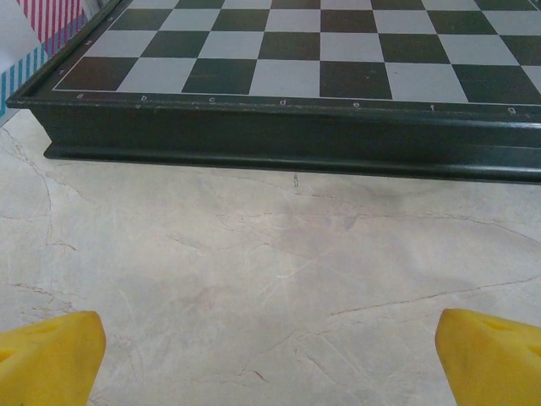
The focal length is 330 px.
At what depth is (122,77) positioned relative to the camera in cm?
21.0

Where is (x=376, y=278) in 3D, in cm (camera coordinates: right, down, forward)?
(5.3, 3.6, 15.9)

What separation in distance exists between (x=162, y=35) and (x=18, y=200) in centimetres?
14.9

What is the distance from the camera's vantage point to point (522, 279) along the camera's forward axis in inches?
6.14

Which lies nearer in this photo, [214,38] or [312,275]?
[312,275]

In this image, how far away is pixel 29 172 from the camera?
0.216 meters

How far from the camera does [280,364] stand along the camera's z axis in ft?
0.449

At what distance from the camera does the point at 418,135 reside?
7.11 inches

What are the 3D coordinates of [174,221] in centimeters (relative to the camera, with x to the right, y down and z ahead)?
(-5.1, 1.0, 18.6)

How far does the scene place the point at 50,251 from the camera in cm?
17.6

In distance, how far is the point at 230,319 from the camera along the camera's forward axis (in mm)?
150

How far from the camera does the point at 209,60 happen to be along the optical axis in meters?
0.218

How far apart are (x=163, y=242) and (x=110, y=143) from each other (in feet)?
0.269

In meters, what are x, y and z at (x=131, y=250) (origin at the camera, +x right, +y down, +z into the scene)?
(-0.071, 0.025, 0.175)

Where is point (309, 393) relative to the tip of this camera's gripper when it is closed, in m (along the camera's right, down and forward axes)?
(0.017, 0.039, 0.037)

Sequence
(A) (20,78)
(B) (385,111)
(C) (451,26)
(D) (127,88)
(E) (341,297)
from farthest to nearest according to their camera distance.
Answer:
(A) (20,78), (C) (451,26), (D) (127,88), (B) (385,111), (E) (341,297)

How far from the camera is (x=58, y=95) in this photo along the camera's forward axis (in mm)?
200

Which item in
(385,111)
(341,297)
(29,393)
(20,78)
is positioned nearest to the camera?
(29,393)

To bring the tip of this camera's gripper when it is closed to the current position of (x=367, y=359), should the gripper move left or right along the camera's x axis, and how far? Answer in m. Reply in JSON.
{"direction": "right", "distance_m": 0.041}

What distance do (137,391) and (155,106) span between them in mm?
142

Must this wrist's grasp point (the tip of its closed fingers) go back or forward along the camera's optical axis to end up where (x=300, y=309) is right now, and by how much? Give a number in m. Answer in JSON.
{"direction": "forward", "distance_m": 0.058}

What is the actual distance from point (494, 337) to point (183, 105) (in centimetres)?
17.1

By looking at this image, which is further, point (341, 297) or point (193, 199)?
point (193, 199)

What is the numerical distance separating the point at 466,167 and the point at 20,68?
413 mm

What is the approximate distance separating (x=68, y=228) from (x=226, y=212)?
0.295ft

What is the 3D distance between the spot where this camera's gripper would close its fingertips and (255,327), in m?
0.058
